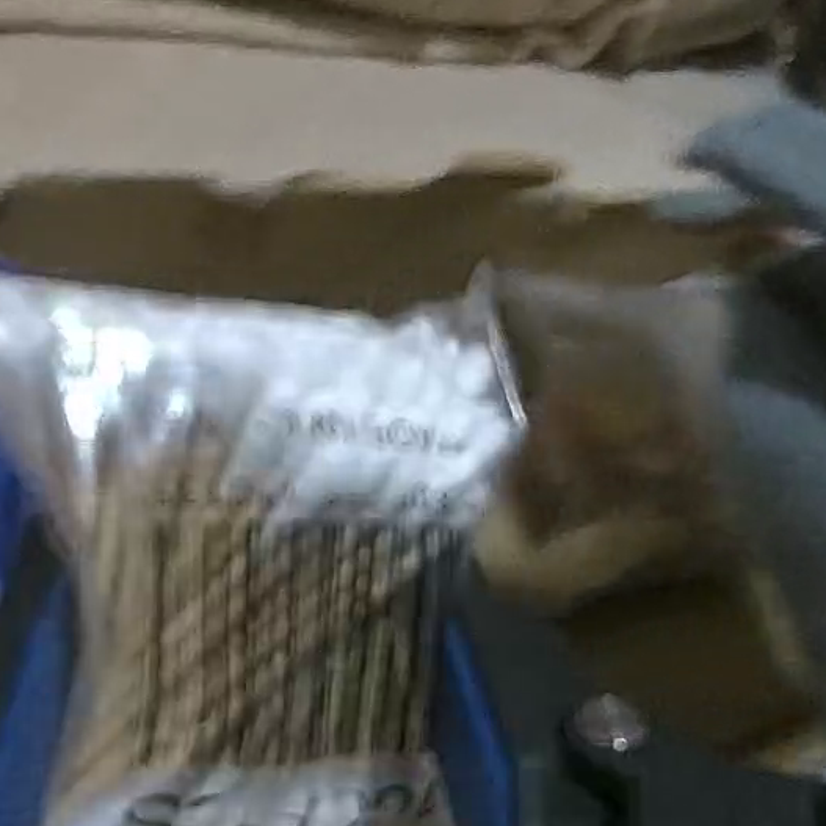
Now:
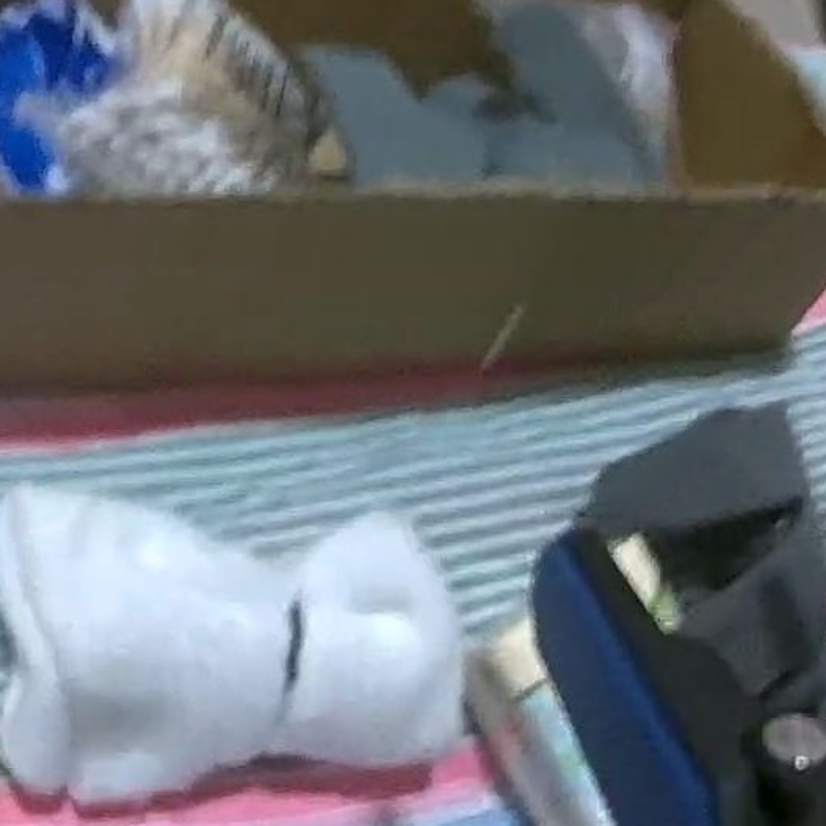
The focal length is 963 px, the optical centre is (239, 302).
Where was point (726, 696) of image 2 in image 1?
on the gripper
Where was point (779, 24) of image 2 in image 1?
hidden
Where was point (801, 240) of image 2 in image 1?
out of view
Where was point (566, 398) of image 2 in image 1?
out of view
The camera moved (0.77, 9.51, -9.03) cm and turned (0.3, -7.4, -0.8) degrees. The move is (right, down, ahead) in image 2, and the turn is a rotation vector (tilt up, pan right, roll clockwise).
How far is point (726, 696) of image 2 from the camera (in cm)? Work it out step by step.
In image 1: it moves with the camera, so can't triangulate
Depth by eye ~ 8.0 cm
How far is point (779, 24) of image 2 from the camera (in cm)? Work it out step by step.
In image 1: hidden, so can't triangulate
Depth by eye ~ 54.1 cm
